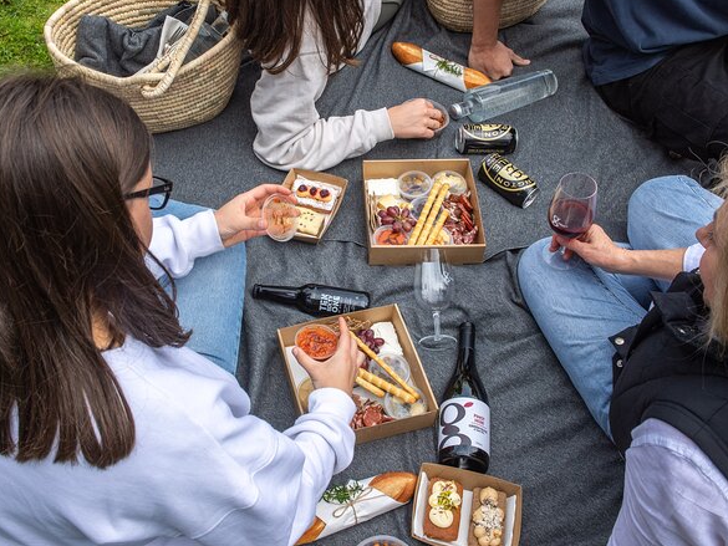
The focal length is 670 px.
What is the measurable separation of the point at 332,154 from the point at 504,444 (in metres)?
1.18

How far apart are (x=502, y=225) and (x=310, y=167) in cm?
72

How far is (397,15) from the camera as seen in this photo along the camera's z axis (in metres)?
3.06

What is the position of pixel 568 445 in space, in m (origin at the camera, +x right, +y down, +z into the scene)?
(0.57, 0.49, 1.88)

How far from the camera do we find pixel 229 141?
8.61ft

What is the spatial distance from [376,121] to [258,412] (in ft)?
3.79

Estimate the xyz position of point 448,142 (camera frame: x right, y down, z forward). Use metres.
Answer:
(0.33, -0.51, 2.64)

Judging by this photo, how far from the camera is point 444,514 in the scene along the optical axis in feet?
5.50

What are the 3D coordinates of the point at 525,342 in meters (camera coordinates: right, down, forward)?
(0.50, 0.22, 2.08)

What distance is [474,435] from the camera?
177 centimetres

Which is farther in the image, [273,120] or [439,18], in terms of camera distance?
[439,18]

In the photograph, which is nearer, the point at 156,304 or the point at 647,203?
the point at 156,304

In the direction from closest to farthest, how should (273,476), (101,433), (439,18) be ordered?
(101,433)
(273,476)
(439,18)

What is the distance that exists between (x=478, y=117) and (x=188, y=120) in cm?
114

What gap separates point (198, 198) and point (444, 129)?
3.25 feet

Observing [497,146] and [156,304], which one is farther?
[497,146]

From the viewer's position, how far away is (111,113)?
1.15 m

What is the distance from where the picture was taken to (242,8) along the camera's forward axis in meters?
2.03

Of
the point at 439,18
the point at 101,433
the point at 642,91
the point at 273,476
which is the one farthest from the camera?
the point at 439,18

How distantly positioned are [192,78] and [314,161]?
51 centimetres

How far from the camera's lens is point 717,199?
2.24m

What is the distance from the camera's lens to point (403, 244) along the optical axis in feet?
7.22

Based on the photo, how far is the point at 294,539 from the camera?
143cm
